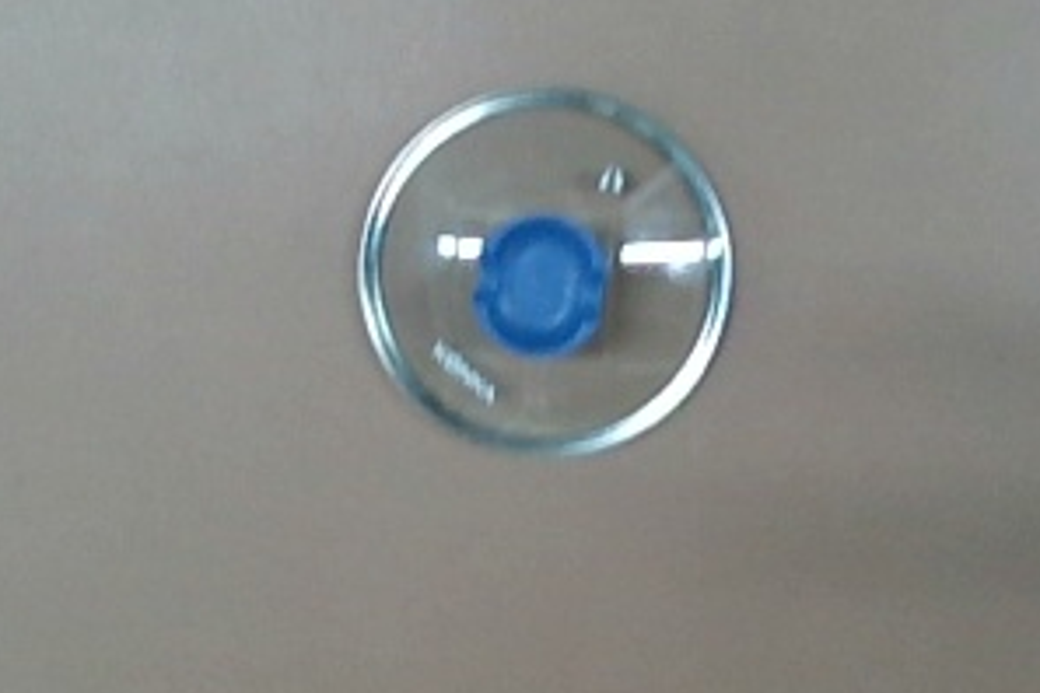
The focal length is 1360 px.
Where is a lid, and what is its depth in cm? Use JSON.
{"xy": [544, 271], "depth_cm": 57.8}
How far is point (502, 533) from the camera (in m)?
0.655
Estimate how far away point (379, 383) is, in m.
0.646
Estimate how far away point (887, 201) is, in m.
0.630
